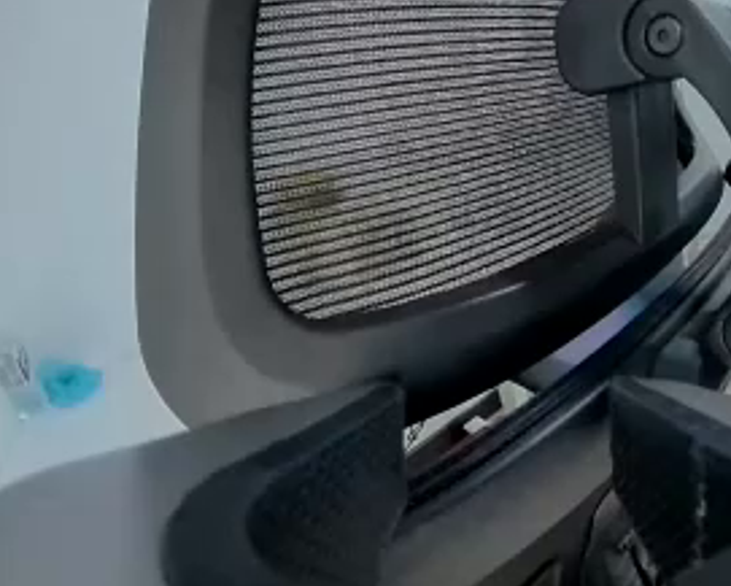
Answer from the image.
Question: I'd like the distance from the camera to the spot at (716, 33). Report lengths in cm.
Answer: Roughly 6.4 cm.

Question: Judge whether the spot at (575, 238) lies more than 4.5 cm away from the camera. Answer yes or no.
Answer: Yes.

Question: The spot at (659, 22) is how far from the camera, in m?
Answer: Roughly 0.072 m.

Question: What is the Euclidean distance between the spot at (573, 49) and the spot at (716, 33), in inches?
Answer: Roughly 1.6 in.

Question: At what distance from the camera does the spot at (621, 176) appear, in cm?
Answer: Roughly 10.0 cm.

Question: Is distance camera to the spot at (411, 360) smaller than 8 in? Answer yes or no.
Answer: Yes.

